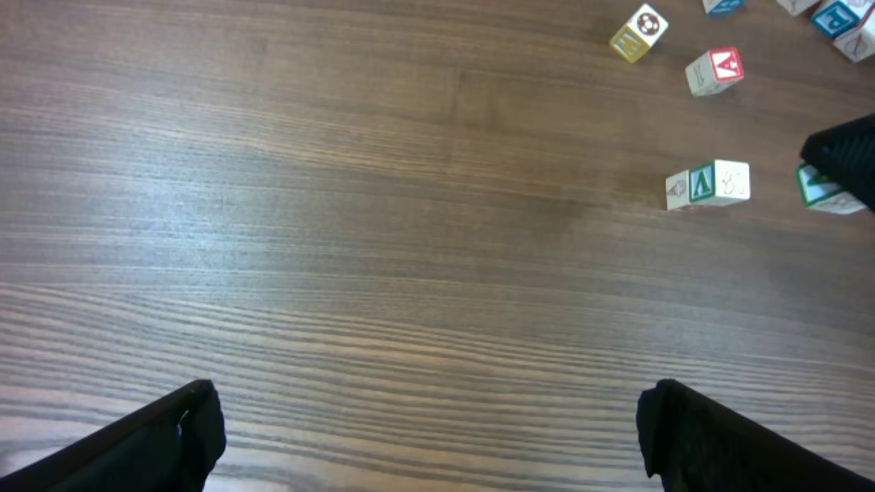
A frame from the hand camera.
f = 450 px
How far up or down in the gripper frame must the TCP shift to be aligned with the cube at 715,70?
Up 1.6 inches

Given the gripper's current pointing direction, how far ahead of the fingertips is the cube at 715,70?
Approx. 13.8 inches

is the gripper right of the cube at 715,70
No

